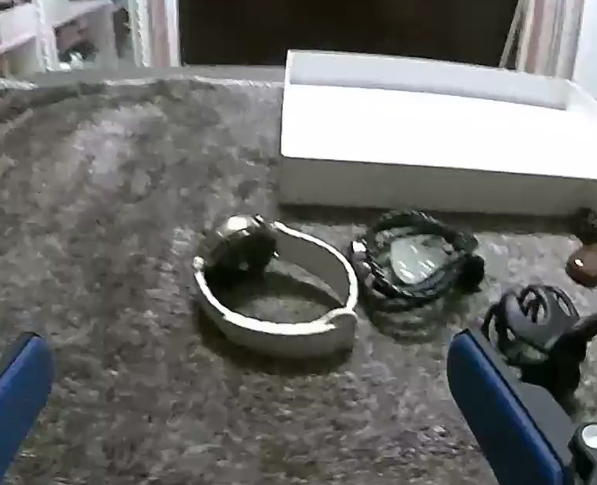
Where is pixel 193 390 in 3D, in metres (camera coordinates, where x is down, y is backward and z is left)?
(0.059, -0.181, 0.040)

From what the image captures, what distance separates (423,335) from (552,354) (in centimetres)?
6.2

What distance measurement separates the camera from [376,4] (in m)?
1.706

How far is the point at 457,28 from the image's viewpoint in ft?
5.746

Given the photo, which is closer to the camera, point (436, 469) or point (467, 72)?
point (436, 469)

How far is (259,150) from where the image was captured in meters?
0.356

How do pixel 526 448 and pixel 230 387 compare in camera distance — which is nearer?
pixel 526 448

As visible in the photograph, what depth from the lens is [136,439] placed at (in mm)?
160

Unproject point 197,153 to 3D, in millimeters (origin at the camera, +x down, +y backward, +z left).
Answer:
(-66, -348, 74)

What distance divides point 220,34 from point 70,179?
168.0cm

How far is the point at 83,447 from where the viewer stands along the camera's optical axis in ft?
0.501

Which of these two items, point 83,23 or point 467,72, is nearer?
point 467,72

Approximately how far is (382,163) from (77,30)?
213.2 cm

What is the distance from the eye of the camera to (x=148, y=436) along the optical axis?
0.161 metres

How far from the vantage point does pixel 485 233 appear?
28.3 centimetres

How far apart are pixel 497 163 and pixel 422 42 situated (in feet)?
5.403

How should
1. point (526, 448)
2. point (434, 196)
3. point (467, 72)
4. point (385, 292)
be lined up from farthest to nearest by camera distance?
point (467, 72) → point (434, 196) → point (385, 292) → point (526, 448)

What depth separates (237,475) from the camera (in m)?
0.153

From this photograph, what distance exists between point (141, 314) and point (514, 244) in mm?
215

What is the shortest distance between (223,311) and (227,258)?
0.031 m

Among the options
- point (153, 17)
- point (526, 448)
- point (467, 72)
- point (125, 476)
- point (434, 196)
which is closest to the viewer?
point (526, 448)

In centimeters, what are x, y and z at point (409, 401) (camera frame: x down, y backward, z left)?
(6.3, -18.2, -4.5)

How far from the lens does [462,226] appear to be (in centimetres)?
28.8
